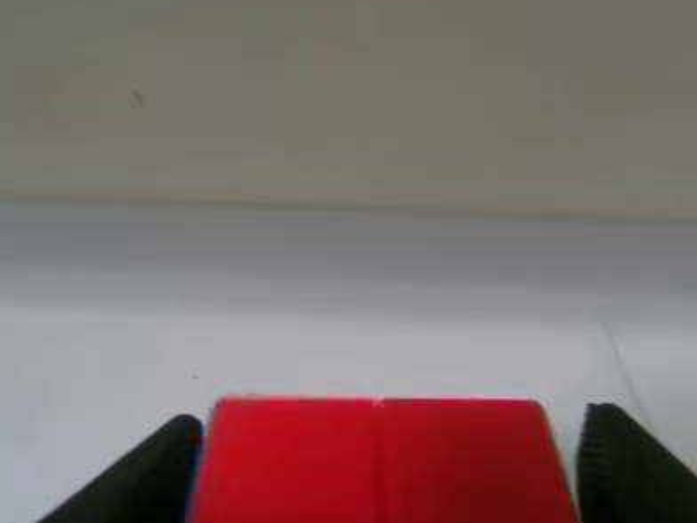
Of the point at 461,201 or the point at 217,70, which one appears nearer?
the point at 217,70

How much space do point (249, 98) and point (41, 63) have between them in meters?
0.07

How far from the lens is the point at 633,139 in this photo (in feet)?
0.75

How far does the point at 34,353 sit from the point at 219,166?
96 millimetres

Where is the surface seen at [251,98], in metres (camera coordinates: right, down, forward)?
(-0.036, -0.060, 0.214)

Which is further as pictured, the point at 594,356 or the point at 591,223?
the point at 591,223

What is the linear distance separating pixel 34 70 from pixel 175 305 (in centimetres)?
10.0

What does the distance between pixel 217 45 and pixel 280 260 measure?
0.260ft

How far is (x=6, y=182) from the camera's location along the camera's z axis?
23.5 cm

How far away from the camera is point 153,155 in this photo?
0.23 metres

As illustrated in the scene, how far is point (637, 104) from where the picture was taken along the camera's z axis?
0.22 metres

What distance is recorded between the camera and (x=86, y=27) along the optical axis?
0.20 m

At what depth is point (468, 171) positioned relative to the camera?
0.765 feet

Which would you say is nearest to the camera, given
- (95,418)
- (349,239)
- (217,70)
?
(95,418)

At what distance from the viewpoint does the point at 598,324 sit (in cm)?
19.5

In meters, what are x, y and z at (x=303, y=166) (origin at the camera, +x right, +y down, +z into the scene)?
(-0.018, -0.038, 0.231)

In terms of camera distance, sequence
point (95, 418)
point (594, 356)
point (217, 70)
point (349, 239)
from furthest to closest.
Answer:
point (349, 239), point (217, 70), point (594, 356), point (95, 418)

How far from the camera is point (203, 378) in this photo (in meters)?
0.17

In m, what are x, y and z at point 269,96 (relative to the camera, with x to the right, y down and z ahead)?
(-0.029, -0.061, 0.214)

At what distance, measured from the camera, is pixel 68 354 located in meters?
0.17

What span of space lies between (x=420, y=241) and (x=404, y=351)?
0.201ft

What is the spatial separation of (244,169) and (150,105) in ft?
0.14

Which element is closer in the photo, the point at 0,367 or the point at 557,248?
the point at 0,367
